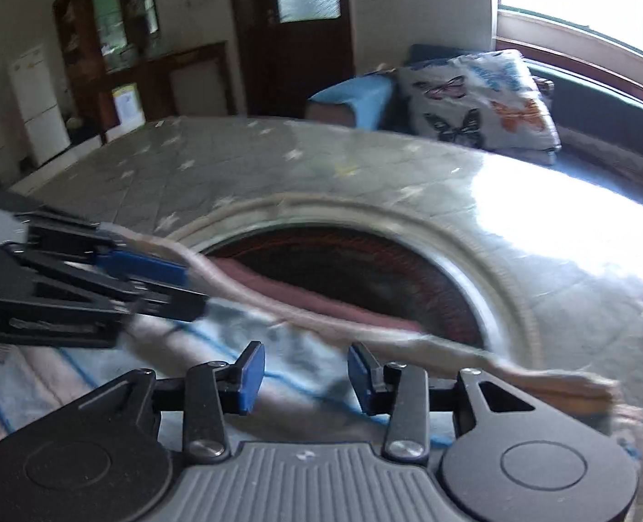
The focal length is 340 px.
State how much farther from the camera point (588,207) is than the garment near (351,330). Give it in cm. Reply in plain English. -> Compared with the garment near (351,330), point (588,207) is farther from the lens by 9.8cm.
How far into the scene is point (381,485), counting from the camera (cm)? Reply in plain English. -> The camera is separated from point (381,485) by 4.6cm.
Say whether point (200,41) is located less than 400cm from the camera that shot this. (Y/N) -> Y
